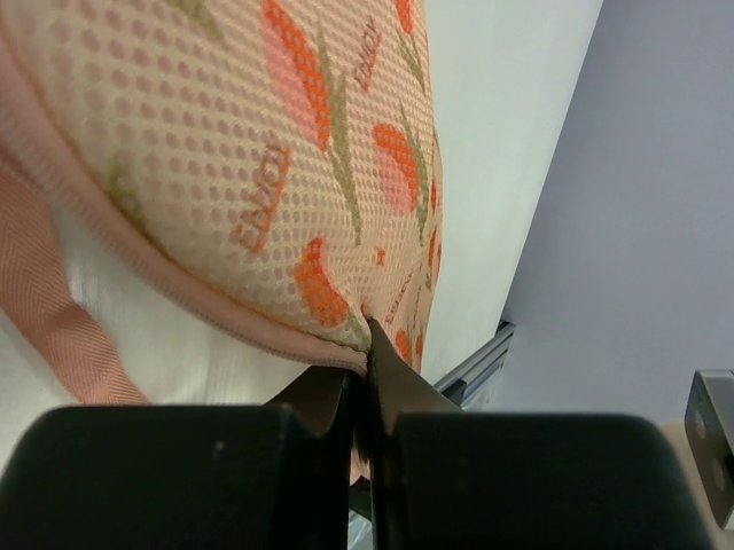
**Question:** What depth would a depth sensor at the camera report for point (124, 317)? Report lengths in cm.
**Answer:** 15 cm

**Question:** Tell me the depth offset from point (353, 53) to point (672, 385). Report lengths in cm.
**Answer:** 49 cm

**Question:** Tell me if point (569, 371) is beyond 29 cm from the camera.
**Answer:** yes

**Question:** Which object has the greater depth, point (244, 112) or point (574, 272)?
**Answer:** point (574, 272)

**Question:** Compute the depth of point (574, 376) in camera coordinates. Report lengths in cm.
**Answer:** 69 cm

